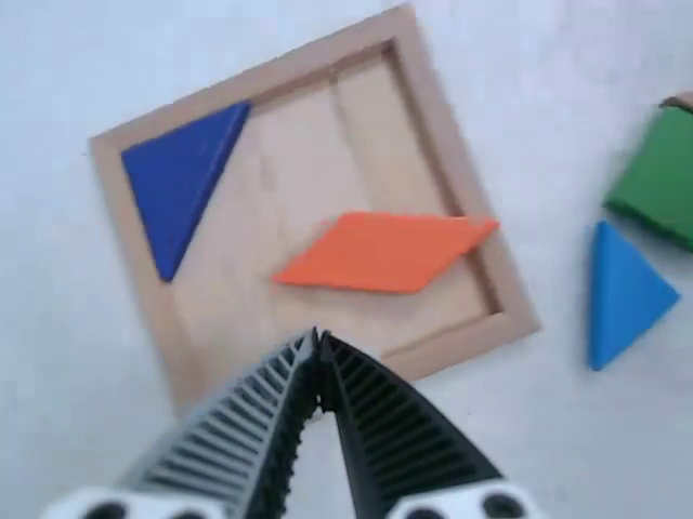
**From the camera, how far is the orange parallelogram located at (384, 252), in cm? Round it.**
16 centimetres or so.

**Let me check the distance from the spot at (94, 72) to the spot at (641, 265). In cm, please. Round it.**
About 19 centimetres.

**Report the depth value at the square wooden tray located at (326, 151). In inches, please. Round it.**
It's 6 inches away.

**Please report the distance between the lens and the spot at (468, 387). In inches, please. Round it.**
Its depth is about 6 inches.

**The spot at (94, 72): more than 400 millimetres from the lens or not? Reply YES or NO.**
NO

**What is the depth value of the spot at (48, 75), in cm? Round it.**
I'd estimate 18 centimetres.

